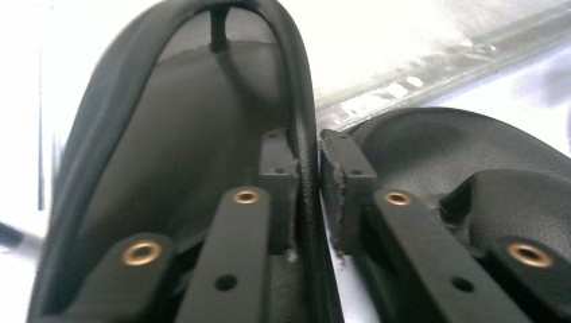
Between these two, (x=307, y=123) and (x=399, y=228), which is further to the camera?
(x=307, y=123)

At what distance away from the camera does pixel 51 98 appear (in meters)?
0.188

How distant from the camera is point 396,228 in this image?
65 mm

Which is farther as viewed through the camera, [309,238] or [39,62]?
[39,62]

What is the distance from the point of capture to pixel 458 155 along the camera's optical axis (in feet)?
0.442

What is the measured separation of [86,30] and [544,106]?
32.6cm

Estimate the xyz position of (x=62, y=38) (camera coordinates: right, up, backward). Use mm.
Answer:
(-172, 95, -223)

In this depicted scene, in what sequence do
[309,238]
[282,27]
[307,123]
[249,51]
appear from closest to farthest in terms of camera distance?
[309,238] < [307,123] < [282,27] < [249,51]

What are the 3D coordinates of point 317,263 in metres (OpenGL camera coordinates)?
(0.009, -0.030, -0.087)

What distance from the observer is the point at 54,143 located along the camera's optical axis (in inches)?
6.63

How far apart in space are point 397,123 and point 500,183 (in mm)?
68

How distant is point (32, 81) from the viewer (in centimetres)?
20.0

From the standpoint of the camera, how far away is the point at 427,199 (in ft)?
0.378

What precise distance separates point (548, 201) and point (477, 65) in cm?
15.6

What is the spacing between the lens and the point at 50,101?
0.187 metres

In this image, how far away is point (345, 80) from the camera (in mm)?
189

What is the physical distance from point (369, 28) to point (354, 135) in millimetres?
118

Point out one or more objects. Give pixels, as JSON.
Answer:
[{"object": "slipper", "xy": [189, 154]}]
